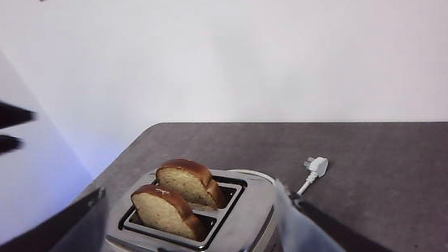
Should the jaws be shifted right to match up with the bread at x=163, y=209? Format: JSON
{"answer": false}
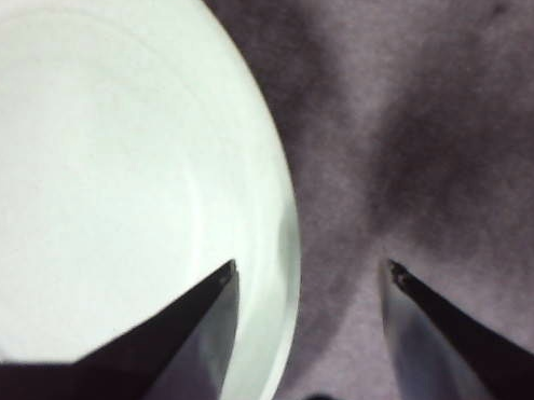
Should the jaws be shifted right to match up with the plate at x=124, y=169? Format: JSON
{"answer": false}
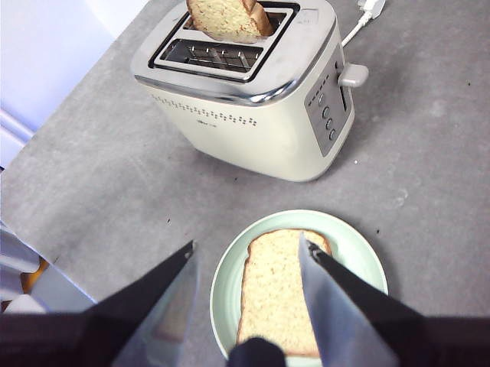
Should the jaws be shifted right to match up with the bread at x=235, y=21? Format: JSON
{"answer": false}
